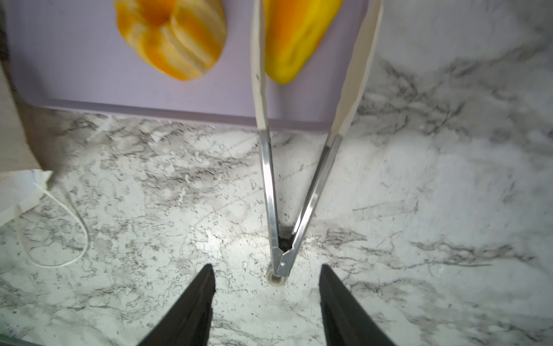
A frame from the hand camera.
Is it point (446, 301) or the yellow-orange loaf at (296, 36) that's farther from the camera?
Point (446, 301), I'd say.
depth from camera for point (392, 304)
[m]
I'd say 0.20 m.
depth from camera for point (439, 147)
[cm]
Roughly 17 cm.
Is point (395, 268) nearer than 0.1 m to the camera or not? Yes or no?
no
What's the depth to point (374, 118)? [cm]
Estimated at 18 cm.
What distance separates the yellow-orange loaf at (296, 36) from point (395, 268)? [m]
Estimated: 0.22 m.
